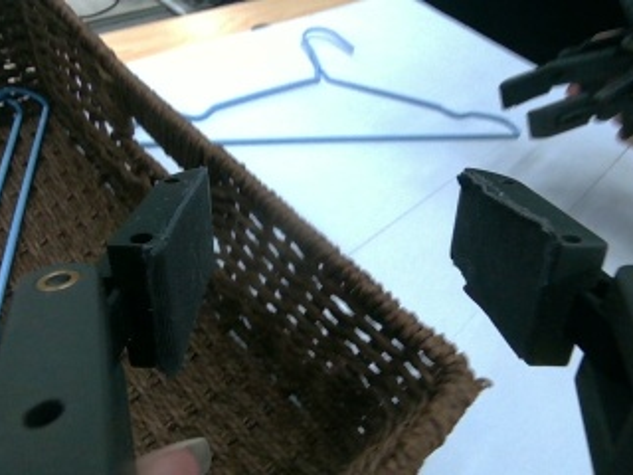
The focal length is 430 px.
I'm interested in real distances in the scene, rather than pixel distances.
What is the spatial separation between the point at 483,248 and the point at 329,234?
0.231m

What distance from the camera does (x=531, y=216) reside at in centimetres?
8.5

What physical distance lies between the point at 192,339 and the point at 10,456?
21.3 centimetres

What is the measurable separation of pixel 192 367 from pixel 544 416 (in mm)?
217

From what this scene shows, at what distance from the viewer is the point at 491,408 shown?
0.868ft

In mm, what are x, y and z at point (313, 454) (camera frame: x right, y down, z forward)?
(-2, 114, 225)

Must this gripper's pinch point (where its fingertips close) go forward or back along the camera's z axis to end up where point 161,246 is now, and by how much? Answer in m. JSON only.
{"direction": "back", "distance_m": 0.032}

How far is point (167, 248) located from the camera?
78 mm

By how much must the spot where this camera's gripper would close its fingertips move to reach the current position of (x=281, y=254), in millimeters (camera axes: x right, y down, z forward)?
(-18, 12, 84)

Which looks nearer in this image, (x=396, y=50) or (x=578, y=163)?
(x=578, y=163)

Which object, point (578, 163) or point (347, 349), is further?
point (578, 163)

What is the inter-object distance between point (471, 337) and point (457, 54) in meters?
0.416

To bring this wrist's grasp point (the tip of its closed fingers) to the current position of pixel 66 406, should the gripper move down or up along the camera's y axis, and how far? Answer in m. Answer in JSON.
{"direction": "down", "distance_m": 0.025}

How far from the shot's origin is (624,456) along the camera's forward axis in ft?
0.204

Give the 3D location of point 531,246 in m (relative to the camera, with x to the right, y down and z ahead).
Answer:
(0.042, 0.002, 0.084)

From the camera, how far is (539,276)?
8.1cm

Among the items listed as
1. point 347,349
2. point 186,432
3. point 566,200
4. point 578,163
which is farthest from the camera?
point 578,163

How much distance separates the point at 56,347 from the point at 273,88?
0.411 meters

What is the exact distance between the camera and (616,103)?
30.3 centimetres

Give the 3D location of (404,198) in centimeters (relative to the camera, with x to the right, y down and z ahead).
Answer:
(7.5, -3.3, 37.0)

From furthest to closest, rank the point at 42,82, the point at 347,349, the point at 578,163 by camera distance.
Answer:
1. the point at 578,163
2. the point at 42,82
3. the point at 347,349

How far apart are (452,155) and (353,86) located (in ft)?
0.436

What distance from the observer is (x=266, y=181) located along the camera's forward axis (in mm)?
353

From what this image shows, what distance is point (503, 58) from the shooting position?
0.579 meters

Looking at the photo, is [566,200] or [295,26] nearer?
[566,200]

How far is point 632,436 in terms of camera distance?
60 mm

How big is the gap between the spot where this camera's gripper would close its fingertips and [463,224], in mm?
35
